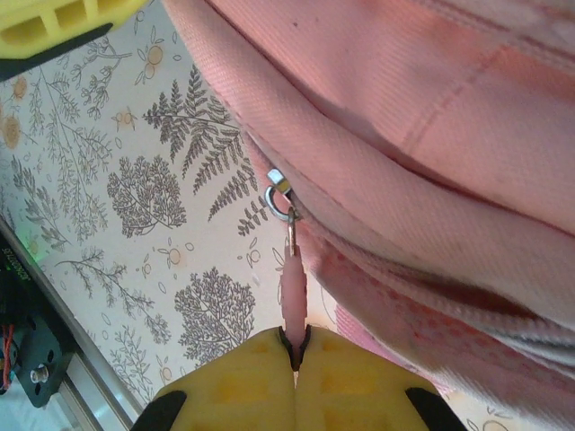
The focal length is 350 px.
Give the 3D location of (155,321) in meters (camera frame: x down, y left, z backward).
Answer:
(0.065, 0.083, -0.215)

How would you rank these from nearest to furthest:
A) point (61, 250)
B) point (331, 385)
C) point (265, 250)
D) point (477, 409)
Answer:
point (331, 385) → point (477, 409) → point (265, 250) → point (61, 250)

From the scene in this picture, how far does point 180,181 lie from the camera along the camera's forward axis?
202 mm

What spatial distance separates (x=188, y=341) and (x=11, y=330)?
186mm

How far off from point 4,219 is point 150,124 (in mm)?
207

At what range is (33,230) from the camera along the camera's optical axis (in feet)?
0.94

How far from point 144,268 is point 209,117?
4.05 inches

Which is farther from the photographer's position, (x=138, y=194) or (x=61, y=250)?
(x=61, y=250)

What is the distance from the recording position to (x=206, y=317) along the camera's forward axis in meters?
0.19

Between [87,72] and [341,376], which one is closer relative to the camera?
[341,376]

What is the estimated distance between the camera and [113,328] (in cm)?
23.6

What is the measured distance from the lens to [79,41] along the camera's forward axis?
0.317 ft

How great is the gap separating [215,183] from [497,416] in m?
0.16

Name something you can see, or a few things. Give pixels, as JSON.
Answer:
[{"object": "metal ring", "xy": [280, 199]}]

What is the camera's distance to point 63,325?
26.5 centimetres

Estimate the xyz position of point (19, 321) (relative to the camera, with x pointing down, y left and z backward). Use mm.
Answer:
(86, 220, -282)

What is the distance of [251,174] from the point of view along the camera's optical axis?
0.582ft

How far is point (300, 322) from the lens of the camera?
8.6cm
